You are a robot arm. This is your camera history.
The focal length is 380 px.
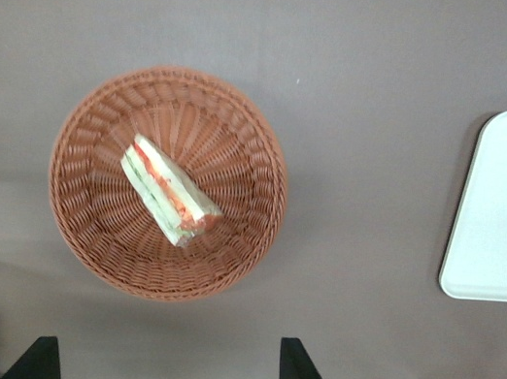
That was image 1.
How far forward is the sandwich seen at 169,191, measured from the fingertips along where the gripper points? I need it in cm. 26.8
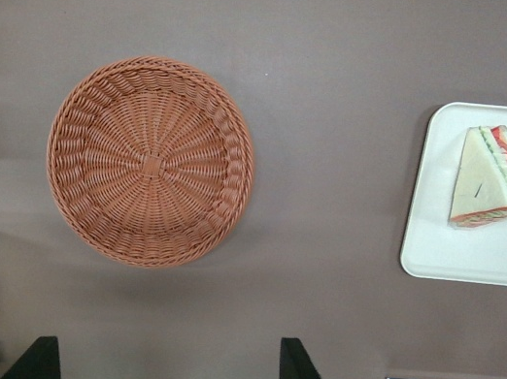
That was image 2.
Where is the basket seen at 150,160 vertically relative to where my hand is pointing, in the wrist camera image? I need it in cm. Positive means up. 7.8
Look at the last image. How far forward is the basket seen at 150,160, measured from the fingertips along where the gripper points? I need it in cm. 42.4
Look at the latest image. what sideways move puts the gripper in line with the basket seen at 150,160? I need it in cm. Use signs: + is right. -6.2
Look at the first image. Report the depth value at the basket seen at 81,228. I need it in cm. 50.1
